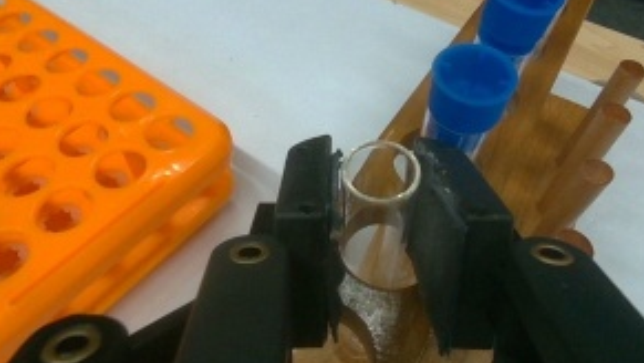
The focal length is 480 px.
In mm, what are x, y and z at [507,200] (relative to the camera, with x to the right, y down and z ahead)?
(79, 8, 203)

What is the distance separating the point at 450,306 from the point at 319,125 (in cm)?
18.0

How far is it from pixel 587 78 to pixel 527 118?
20.7 cm

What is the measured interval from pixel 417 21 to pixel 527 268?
0.269 m

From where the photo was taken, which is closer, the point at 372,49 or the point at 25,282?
the point at 25,282

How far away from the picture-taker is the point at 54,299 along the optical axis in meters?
0.145

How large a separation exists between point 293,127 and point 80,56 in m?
0.103

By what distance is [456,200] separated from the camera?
0.076 m

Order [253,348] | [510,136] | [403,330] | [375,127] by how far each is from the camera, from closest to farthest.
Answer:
[253,348] → [403,330] → [510,136] → [375,127]

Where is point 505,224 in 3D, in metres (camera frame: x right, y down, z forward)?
(0.028, 0.006, 0.072)

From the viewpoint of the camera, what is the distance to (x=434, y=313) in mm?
82

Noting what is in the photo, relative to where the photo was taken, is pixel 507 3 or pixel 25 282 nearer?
pixel 507 3

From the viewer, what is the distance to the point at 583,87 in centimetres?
27.0

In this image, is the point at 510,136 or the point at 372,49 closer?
the point at 510,136

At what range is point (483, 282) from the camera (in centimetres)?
7.5

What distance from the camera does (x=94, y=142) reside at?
17.8 centimetres

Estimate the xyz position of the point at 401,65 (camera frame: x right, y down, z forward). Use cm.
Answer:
(4.7, -6.9, 27.9)

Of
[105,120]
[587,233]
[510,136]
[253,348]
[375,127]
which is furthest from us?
[375,127]

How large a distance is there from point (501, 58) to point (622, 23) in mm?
1596

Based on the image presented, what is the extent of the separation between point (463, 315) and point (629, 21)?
164.0cm

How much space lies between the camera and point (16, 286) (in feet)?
0.460

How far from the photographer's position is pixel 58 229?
0.157 meters

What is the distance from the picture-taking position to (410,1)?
0.357 metres
